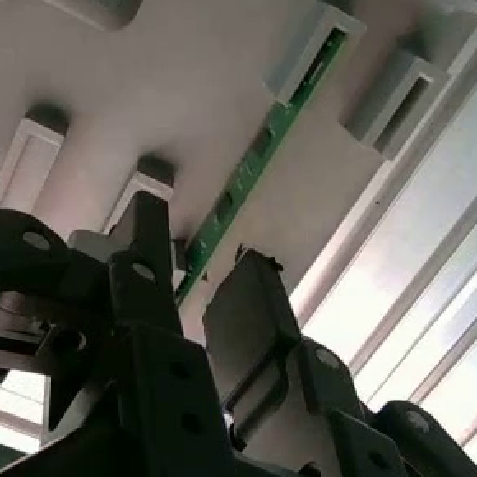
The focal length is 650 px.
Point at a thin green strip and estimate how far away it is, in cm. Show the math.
Pixel: (282, 115)
Edge pixels: (187, 271), (336, 30)
Apparent size = √((336 − 187)² + (271 − 30)²) = 283 px
True size ≈ 10.7 cm
Distance from the camera = focal length × true size ÷ apparent size = 650 × 10.7 ÷ 283 = 24.6 cm
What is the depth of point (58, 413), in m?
0.110
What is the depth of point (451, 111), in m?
0.260
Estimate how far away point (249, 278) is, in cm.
15.0
